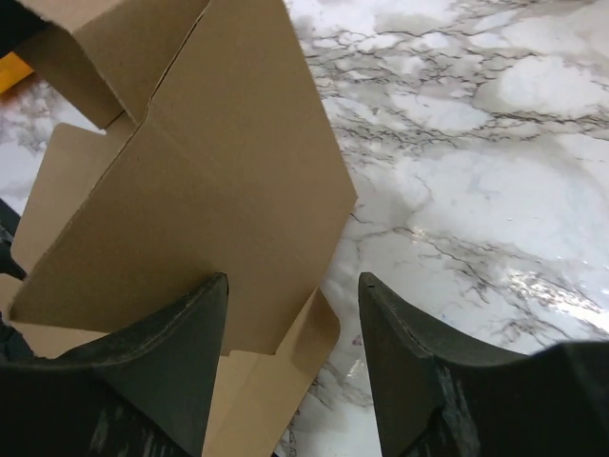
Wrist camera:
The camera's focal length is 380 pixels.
the box seen at (214,171) side relative to gripper (left/right)	left
depth of the box seen at (214,171) (m)	0.132
